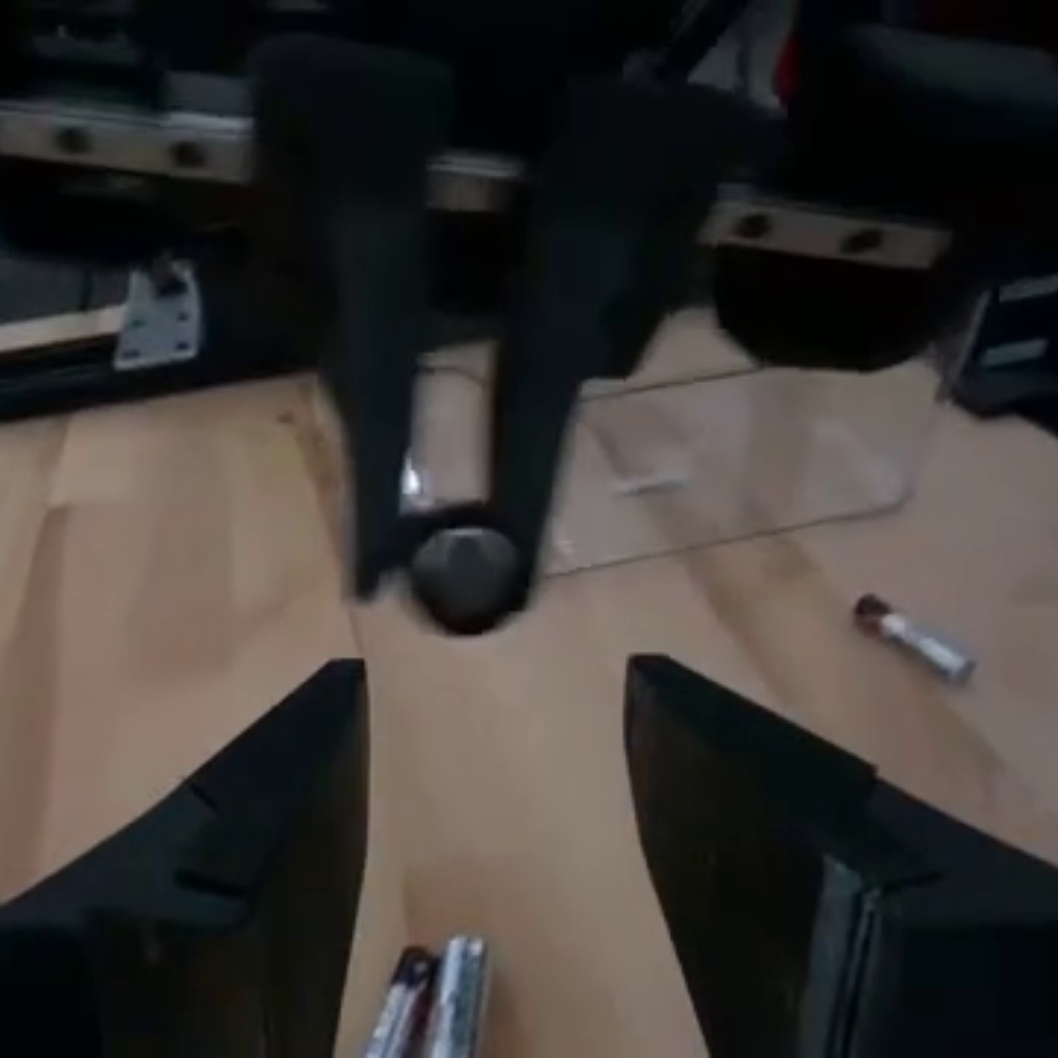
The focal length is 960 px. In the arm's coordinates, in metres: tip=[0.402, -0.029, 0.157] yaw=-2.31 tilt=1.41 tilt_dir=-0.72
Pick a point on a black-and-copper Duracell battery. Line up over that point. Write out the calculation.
Black-and-copper Duracell battery: pixel (409, 988)
Spot straight below the gripper: (482, 703)
Offset right in the image ≈ -0.022 m
Offset up in the image ≈ 0.067 m (measured in the arm's xy plane; from this camera angle, the point appears below the landing spot)
Image right, in the arm's axes = (cos(yaw), sin(yaw)) = (cos(-2.31), sin(-2.31)) = (-0.674, -0.739)
Image up, in the arm's axes = (-sin(yaw), cos(yaw)) = (0.739, -0.674)
Move = offset right × image right + offset up × image up = -0.022 × (-0.674, -0.739) + 0.067 × (0.739, -0.674) = (0.064, -0.029) m
Goal = tip + move = (0.402, -0.029) + (0.064, -0.029) = (0.466, -0.058) m
Length of the move = √(0.064² + (-0.029)²) = 0.070 m
Lined up already (within 0.02 m)? 0.070 ≥ 0.02, so no
